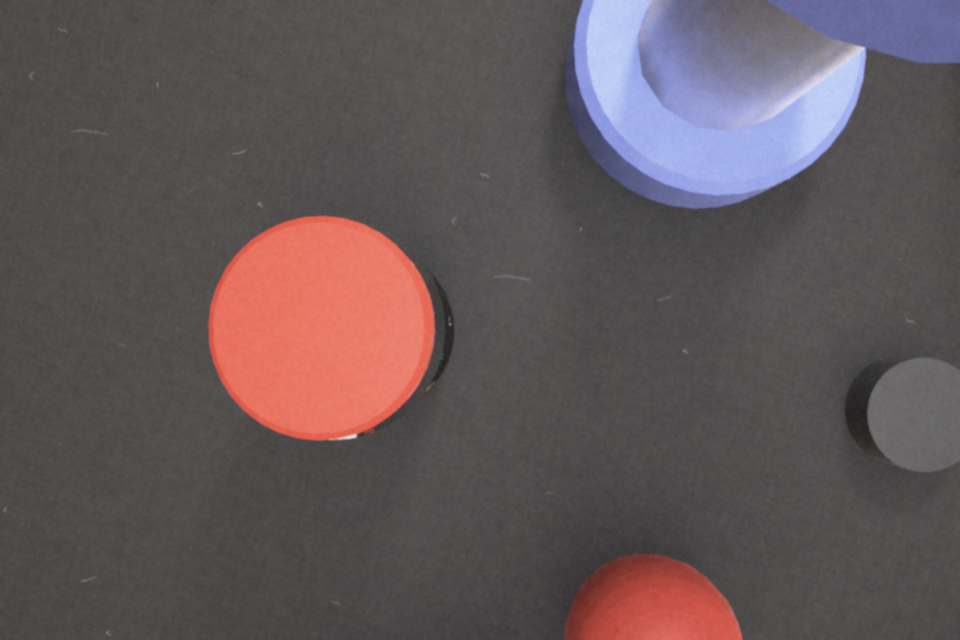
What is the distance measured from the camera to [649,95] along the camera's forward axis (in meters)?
0.252

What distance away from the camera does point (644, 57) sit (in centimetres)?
24.6

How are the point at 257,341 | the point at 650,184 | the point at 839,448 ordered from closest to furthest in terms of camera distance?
the point at 257,341 → the point at 650,184 → the point at 839,448

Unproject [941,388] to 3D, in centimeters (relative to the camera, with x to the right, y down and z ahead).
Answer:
(18.1, 2.7, 26.8)

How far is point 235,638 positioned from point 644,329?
21.2 centimetres

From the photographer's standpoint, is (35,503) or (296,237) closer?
(296,237)

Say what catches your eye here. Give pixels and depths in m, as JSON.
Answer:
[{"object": "cap", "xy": [907, 412], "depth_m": 0.267}]

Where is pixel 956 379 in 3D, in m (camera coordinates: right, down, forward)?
(0.186, 0.023, 0.268)

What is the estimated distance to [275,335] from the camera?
0.186 metres

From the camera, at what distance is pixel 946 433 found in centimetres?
26.7

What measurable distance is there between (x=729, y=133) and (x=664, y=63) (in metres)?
0.040

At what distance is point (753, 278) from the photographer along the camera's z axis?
0.937ft

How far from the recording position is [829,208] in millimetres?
286

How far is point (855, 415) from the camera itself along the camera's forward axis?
0.276 meters

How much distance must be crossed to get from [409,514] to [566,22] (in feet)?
0.709

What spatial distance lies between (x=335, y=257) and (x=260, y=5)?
16.3 centimetres

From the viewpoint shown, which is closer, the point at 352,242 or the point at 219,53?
the point at 352,242

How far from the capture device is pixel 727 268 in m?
0.286
